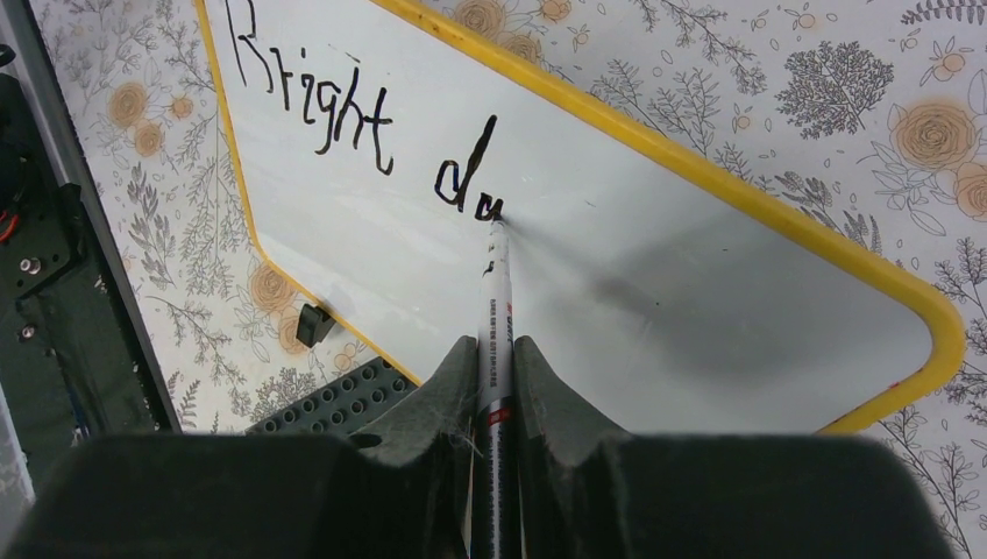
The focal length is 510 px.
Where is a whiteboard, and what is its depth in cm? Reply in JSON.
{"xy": [708, 331], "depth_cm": 15.8}
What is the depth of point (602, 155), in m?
0.145
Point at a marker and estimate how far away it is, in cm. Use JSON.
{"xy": [495, 530], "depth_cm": 9.1}
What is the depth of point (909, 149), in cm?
28.4
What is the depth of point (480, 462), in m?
0.104
